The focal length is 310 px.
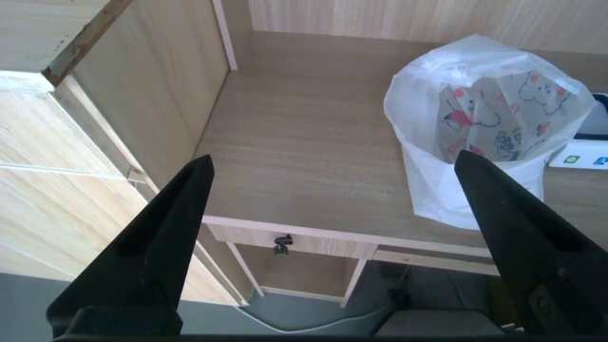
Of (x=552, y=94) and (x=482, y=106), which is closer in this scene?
(x=552, y=94)

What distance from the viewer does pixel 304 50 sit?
2.134 feet

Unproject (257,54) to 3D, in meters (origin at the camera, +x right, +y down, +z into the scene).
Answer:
(-0.093, -0.254, 0.644)

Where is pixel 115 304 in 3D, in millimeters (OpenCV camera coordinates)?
(-42, 28, 69)

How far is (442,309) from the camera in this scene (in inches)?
39.09

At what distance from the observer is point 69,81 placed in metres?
0.256

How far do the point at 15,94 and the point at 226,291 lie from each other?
641 mm

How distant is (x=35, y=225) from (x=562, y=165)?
0.868m

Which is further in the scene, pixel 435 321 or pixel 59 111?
pixel 435 321

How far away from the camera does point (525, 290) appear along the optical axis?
89 mm

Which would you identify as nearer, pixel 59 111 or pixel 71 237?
pixel 59 111

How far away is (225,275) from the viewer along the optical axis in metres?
0.731

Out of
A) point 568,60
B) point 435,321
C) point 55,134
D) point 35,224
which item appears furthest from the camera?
point 435,321

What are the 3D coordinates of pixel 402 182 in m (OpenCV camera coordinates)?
(0.148, 0.008, 0.471)

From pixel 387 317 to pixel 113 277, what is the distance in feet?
3.407

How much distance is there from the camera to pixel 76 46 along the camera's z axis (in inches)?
10.14

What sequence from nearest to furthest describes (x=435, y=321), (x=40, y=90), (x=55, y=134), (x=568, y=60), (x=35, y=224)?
(x=40, y=90)
(x=55, y=134)
(x=35, y=224)
(x=568, y=60)
(x=435, y=321)

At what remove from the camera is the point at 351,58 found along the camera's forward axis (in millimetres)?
636

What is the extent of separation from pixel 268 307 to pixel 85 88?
35.05 inches

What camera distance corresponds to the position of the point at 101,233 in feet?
1.700

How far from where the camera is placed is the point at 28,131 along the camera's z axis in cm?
29.7

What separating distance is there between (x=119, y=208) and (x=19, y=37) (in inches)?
8.99

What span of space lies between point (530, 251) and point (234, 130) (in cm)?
48.6
